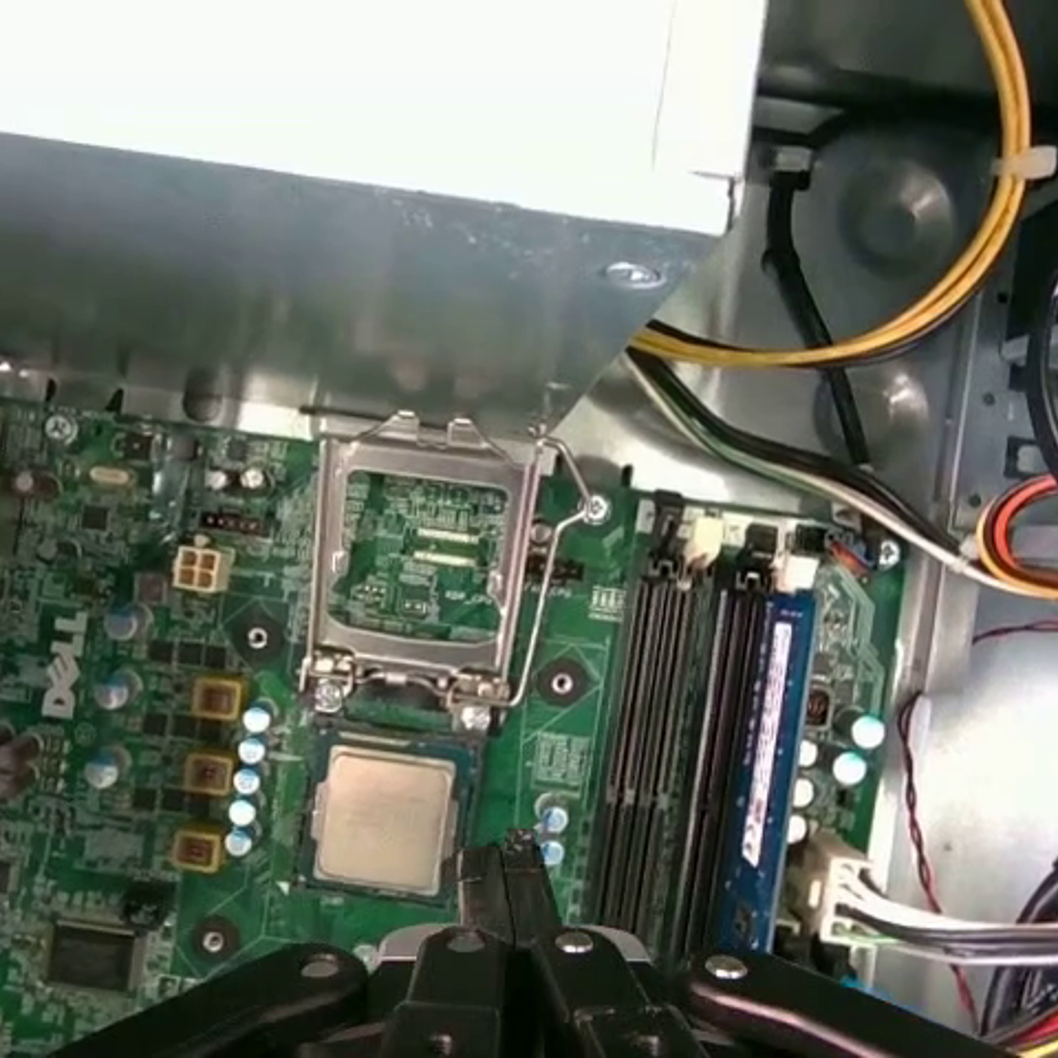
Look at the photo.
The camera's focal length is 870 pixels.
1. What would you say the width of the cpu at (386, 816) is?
3.4 cm
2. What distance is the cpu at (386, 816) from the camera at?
20.9 cm
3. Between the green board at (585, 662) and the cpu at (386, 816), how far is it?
6.1 cm
